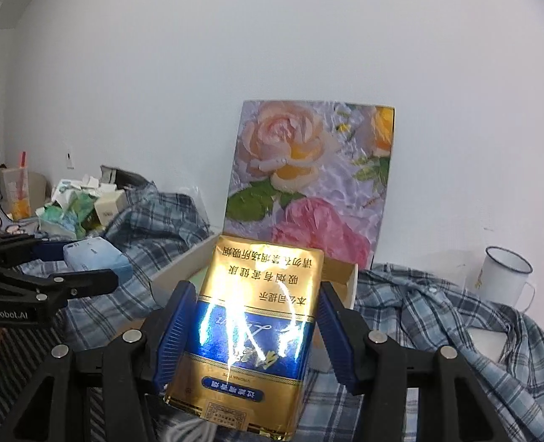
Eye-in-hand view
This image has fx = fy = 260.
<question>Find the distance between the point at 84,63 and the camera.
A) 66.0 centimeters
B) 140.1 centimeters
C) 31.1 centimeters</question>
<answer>A)</answer>
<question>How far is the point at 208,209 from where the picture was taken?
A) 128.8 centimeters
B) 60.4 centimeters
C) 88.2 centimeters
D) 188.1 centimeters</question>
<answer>B)</answer>
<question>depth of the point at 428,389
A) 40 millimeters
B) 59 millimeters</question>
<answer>B)</answer>
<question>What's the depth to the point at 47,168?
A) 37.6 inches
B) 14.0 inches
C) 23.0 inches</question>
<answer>A)</answer>
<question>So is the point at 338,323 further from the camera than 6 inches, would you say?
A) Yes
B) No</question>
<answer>B)</answer>
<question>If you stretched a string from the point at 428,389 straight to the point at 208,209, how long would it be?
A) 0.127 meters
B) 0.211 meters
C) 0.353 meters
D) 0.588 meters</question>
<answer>D)</answer>
